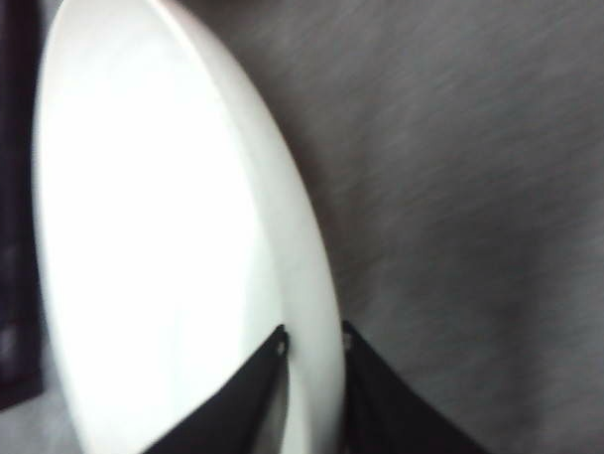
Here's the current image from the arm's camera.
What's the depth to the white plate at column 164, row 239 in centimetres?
20.7 centimetres
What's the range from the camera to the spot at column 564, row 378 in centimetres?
11.3 centimetres
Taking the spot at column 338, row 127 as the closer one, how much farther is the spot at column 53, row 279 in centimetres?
9.3 centimetres
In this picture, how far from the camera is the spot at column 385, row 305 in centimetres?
14.2 centimetres
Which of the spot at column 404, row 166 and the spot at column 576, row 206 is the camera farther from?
the spot at column 404, row 166
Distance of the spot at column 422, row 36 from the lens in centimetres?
12.4 centimetres
